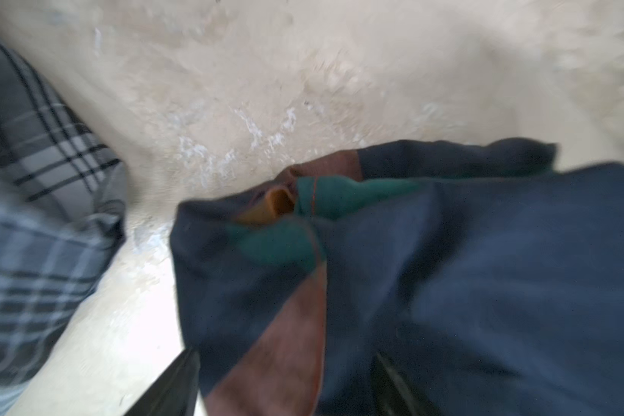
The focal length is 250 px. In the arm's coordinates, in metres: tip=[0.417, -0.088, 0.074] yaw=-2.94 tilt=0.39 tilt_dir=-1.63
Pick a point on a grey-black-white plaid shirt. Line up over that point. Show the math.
Grey-black-white plaid shirt: pixel (31, 180)
Where the gripper would land: (270, 302)
Offset right in the image ≈ -0.112 m
Offset up in the image ≈ 0.065 m
Image right, in the arm's axes = (cos(yaw), sin(yaw)) = (cos(-2.94), sin(-2.94)) = (-0.980, -0.200)
Image up, in the arm's axes = (-sin(yaw), cos(yaw)) = (0.200, -0.980)
Move = offset right × image right + offset up × image up = -0.112 × (-0.980, -0.200) + 0.065 × (0.200, -0.980) = (0.123, -0.041) m
Goal = tip + move = (0.417, -0.088) + (0.123, -0.041) = (0.540, -0.129) m
Length of the move = √(0.123² + (-0.041)²) = 0.130 m
Already lined up (within 0.02 m)? 0.130 ≥ 0.02, so no
